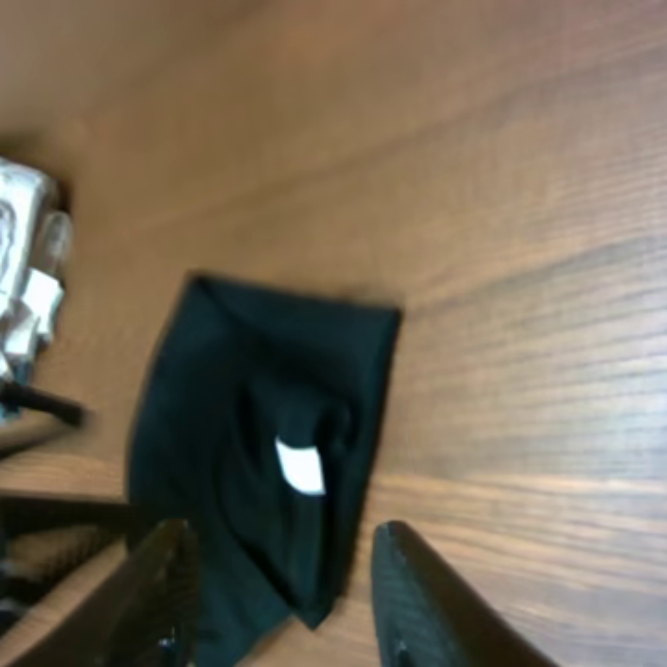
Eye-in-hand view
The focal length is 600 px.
Am I, at my fingertips, closer than 59 cm to the black garment at [273, 360]? Answer yes or no.
Answer: Yes
